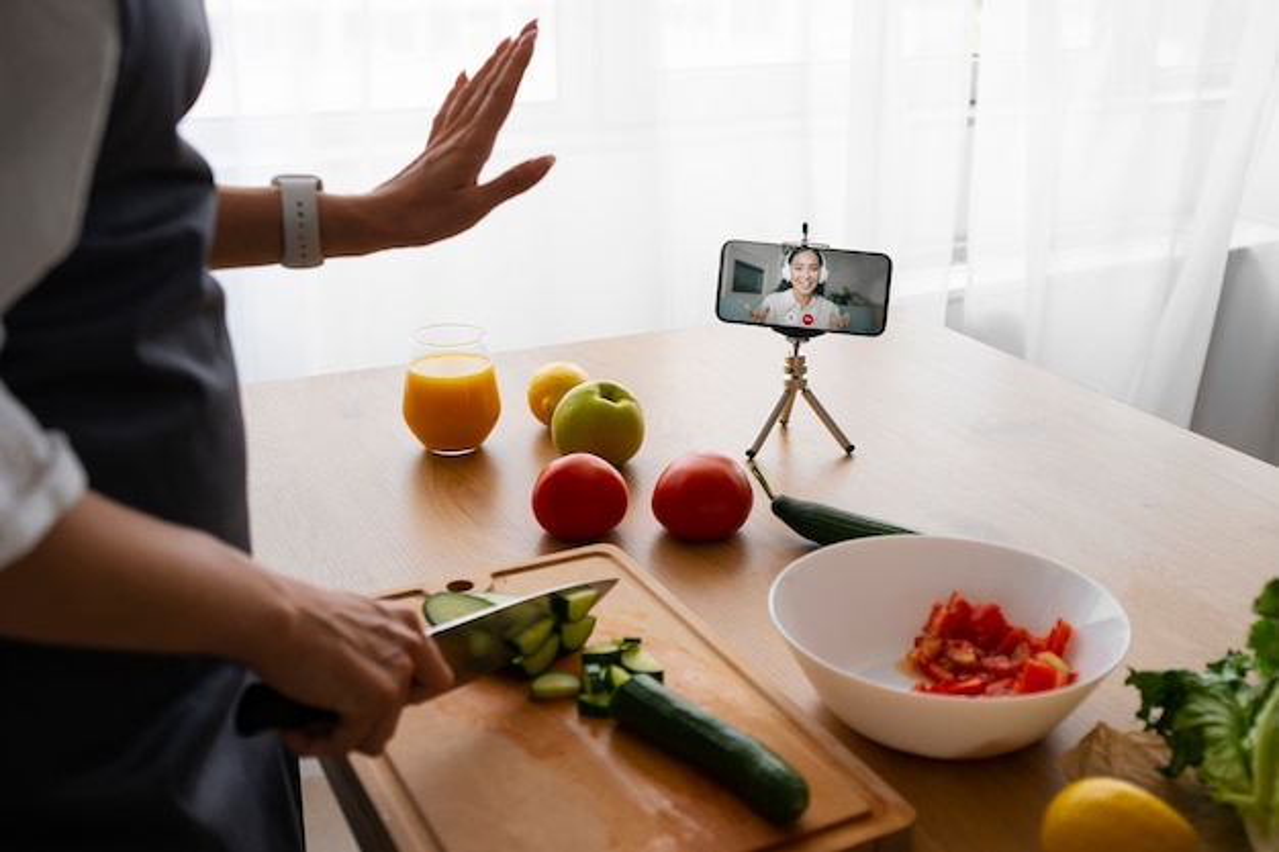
> Does the smartphone seen at 803,289 have a width larger than 0.11 ft? Yes or no?
yes
> Before I go further, how long is the kitchen knife seen at 452,640? (in feet) Digits only.
1
> For a 0.2 ft opening, is the cucumber seen at 712,746 narrow enough? Yes or no?
yes
> Which one is farther, camera-wise: the smartphone seen at 803,289 or the kitchen knife seen at 452,640?
smartphone
> Is the glass of orange juice seen at 450,389 the larger one, or is the smartphone seen at 803,289?
smartphone
